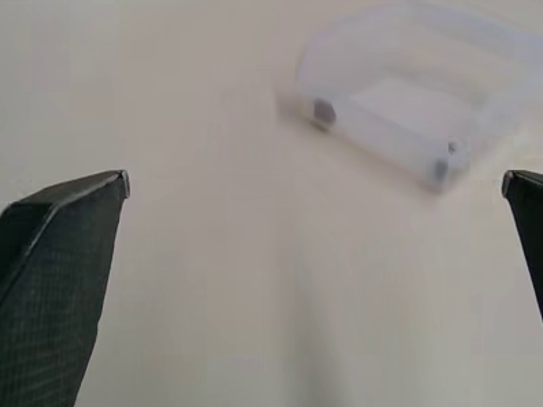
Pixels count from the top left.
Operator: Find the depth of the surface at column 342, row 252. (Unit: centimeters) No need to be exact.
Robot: 22
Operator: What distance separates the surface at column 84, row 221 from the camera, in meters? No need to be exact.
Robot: 0.08
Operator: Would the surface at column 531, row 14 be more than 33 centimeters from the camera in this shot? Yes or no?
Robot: yes
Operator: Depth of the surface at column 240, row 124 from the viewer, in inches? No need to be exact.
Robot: 11
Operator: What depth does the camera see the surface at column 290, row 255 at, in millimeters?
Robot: 219
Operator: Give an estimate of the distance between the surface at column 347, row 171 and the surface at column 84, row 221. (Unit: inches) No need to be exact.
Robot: 8
